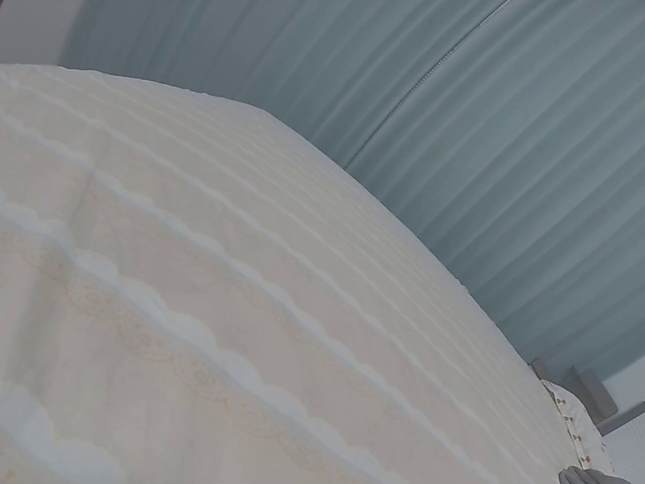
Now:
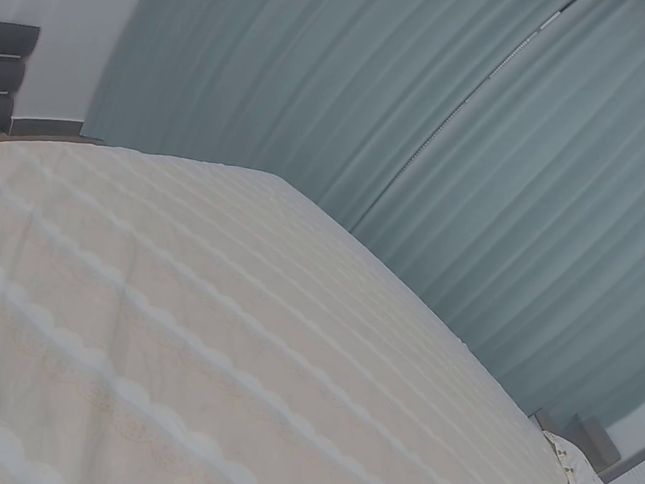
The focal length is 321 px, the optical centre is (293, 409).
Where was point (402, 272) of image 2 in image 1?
[398, 212]
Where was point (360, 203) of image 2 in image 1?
[353, 139]
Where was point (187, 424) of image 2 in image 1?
[167, 303]
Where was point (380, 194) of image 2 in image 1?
[374, 131]
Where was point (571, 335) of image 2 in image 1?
[571, 283]
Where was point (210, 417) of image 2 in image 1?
[198, 299]
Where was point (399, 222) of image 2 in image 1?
[394, 160]
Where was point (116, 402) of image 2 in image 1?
[73, 273]
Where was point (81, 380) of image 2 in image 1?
[31, 250]
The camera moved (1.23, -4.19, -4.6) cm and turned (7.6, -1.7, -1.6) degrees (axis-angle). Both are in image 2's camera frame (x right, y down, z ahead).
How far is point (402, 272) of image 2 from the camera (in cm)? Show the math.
Same point in image 1: (398, 212)
Lens distortion: too large to triangulate
Estimated depth ≈ 129.8 cm
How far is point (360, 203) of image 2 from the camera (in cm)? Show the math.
Same point in image 1: (353, 139)
Lens distortion: too large to triangulate
Estimated depth ≈ 118.9 cm
